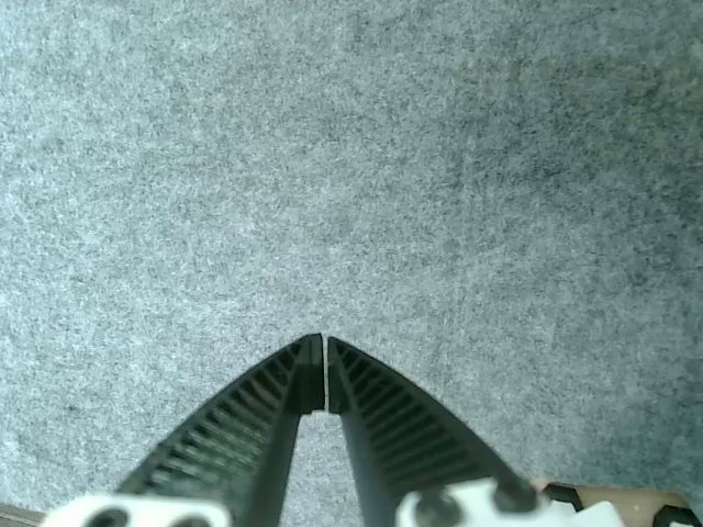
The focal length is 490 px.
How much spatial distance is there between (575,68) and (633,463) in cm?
19.1

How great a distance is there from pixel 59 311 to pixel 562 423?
0.290 meters

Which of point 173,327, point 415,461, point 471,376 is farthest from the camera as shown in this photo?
point 173,327

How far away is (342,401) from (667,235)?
192 millimetres

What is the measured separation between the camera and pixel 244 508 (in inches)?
2.96

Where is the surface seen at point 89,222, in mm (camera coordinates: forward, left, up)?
(288, 150, 24)

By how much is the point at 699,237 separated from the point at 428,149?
5.08 inches

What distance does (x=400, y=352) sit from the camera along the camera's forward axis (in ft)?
0.856

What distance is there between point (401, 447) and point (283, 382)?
0.035 metres

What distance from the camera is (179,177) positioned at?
0.895 feet

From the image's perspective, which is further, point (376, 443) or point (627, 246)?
point (627, 246)

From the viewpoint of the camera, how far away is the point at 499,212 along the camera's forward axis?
24.2 cm

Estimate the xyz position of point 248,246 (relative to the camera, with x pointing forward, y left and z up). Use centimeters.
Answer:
(27.0, 5.5, 1.0)

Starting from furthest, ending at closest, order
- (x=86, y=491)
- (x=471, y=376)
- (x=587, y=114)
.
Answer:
(x=86, y=491) > (x=471, y=376) > (x=587, y=114)

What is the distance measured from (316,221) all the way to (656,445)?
20.0cm

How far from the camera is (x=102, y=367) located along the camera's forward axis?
0.300m

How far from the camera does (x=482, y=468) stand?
83 mm

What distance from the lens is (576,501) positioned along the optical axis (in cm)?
25.2

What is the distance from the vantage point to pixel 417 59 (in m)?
0.239

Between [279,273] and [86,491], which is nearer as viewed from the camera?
[279,273]

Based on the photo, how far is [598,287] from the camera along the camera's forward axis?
0.778ft

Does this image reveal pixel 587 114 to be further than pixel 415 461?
Yes

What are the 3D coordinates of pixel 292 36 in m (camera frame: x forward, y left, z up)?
(0.250, 0.028, 0.114)
